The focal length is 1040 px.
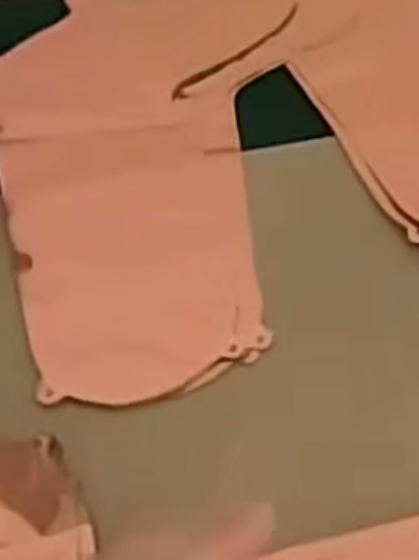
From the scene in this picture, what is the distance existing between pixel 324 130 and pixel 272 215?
0.08m

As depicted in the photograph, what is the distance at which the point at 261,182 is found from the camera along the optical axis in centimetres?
68.6

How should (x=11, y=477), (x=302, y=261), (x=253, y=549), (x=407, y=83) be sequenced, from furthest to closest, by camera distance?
(x=407, y=83)
(x=302, y=261)
(x=11, y=477)
(x=253, y=549)

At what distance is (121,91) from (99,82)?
20 millimetres

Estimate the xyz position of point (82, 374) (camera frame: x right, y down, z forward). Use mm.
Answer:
(-70, 52, 602)

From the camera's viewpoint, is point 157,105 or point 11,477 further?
point 157,105

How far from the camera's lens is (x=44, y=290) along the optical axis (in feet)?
2.13

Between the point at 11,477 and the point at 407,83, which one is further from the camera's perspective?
the point at 407,83

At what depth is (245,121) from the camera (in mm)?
734

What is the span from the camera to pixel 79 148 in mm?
737

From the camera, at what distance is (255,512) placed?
0.48 meters

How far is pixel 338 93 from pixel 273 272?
0.17 m

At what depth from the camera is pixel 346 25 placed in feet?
2.55

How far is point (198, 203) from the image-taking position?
2.242ft

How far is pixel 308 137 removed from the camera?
2.329 ft

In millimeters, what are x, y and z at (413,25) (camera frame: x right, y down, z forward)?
(154, -193, 765)

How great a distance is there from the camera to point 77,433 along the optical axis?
577mm

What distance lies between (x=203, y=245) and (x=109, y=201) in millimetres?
79

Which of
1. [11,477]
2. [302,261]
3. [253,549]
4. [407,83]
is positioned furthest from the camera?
[407,83]

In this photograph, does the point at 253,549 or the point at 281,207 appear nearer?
the point at 253,549

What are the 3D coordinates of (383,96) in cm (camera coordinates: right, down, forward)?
(12.4, -13.2, 73.0)

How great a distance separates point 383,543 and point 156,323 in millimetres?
196

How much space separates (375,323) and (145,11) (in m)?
0.35
